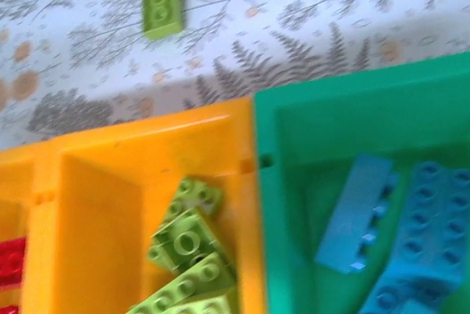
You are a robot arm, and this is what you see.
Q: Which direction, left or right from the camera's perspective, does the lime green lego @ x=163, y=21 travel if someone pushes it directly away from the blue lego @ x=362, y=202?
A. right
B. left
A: B
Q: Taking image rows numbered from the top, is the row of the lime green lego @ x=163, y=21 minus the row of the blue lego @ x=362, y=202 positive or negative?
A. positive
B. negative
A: B
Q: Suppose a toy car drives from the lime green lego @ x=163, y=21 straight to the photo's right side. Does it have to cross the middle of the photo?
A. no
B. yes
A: B
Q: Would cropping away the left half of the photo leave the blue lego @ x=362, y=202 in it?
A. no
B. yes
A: B
